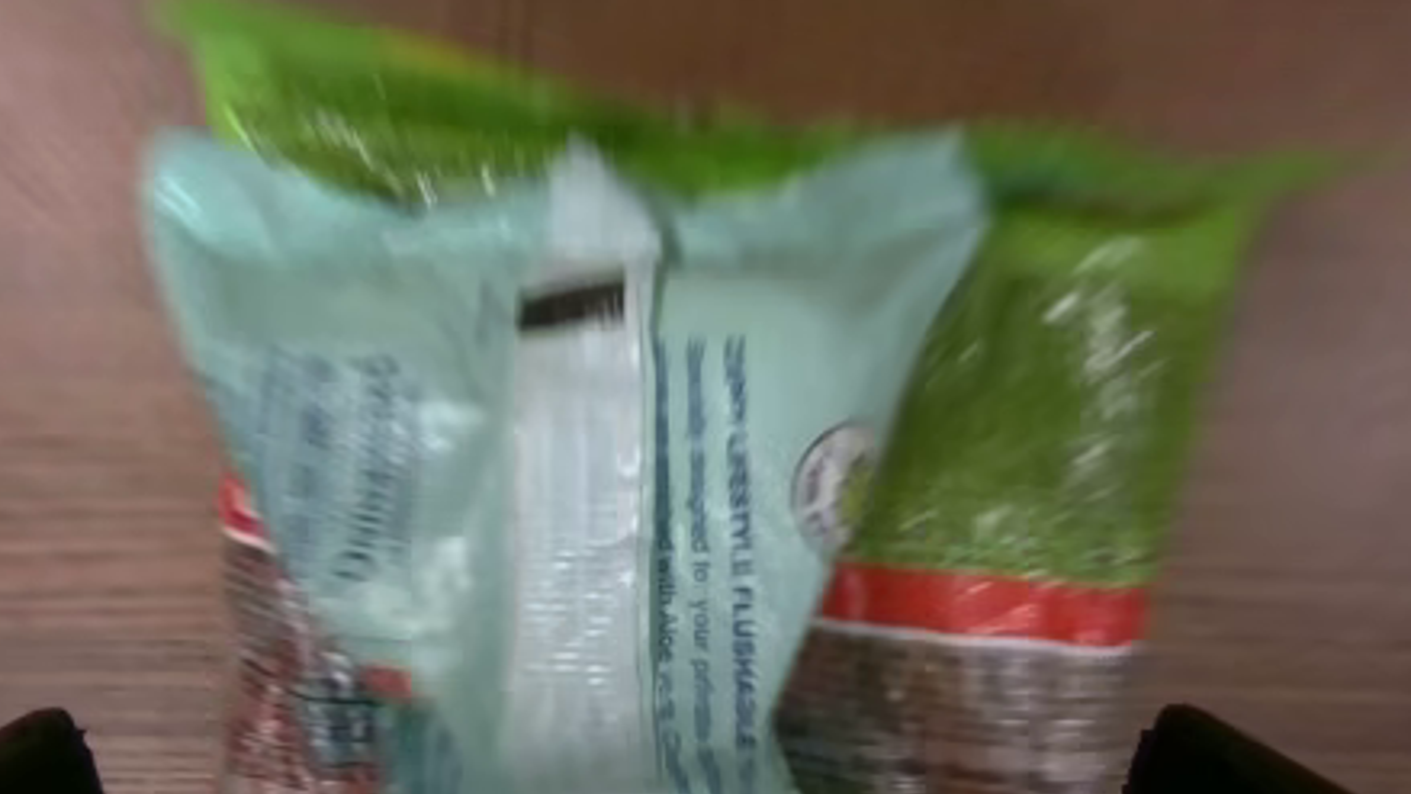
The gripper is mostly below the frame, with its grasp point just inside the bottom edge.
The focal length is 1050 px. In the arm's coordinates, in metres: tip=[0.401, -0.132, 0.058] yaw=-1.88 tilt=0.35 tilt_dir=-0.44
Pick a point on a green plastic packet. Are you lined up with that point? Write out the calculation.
Green plastic packet: pixel (956, 686)
Going straight down, the gripper lands at: (604, 717)
Offset right in the picture ≈ 0.047 m
Offset up in the picture ≈ -0.008 m, after correcting for the viewing angle (in raw pixels, the point is above the landing spot)
Picture right, in the arm's axes = (cos(yaw), sin(yaw)) = (cos(-1.88), sin(-1.88)) = (-0.304, -0.953)
Picture up, in the arm's axes = (-sin(yaw), cos(yaw)) = (0.953, -0.304)
Move = offset right × picture right + offset up × picture up = 0.047 × (-0.304, -0.953) + (-0.008) × (0.953, -0.304) = (-0.022, -0.042) m
Goal = tip + move = (0.401, -0.132) + (-0.022, -0.042) = (0.379, -0.174) m
Length of the move = √((-0.022)² + (-0.042)²) = 0.047 m
Lined up (within 0.02 m)? 0.047 ≥ 0.02, so no
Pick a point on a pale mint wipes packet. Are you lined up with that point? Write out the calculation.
Pale mint wipes packet: pixel (557, 377)
Going straight down, the gripper lands at: (604, 717)
Offset right in the picture ≈ -0.006 m
Offset up in the picture ≈ 0.034 m
Picture right, in the arm's axes = (cos(yaw), sin(yaw)) = (cos(-1.88), sin(-1.88)) = (-0.304, -0.953)
Picture up, in the arm's axes = (-sin(yaw), cos(yaw)) = (0.953, -0.304)
Move = offset right × picture right + offset up × picture up = -0.006 × (-0.304, -0.953) + 0.034 × (0.953, -0.304) = (0.034, -0.005) m
Goal = tip + move = (0.401, -0.132) + (0.034, -0.005) = (0.435, -0.137) m
Length of the move = √(0.034² + (-0.005)²) = 0.034 m
Lined up (within 0.02 m)? 0.034 ≥ 0.02, so no
